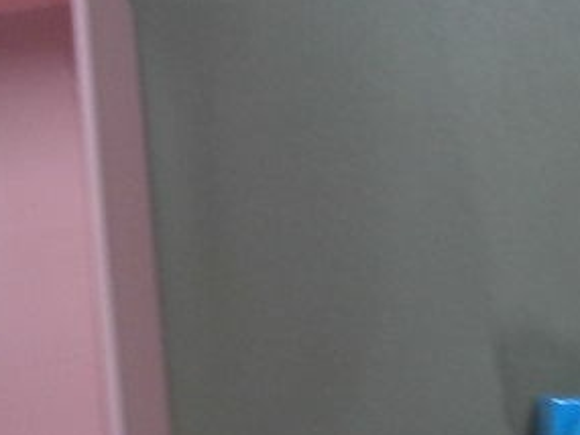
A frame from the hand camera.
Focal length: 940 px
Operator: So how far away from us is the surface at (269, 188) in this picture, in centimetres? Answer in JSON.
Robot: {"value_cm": 39.3}
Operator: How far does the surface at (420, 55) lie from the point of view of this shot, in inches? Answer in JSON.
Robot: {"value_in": 15.7}
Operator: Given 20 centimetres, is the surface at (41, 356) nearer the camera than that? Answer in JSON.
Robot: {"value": false}
